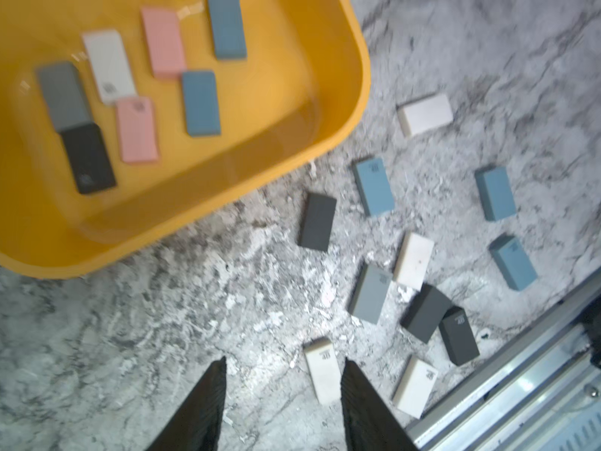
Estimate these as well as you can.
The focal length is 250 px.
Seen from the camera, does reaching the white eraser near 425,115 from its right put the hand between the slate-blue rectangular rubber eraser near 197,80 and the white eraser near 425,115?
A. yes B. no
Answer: B
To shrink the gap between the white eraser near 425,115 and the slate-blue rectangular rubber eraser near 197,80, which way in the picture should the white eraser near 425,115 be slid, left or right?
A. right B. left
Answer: B
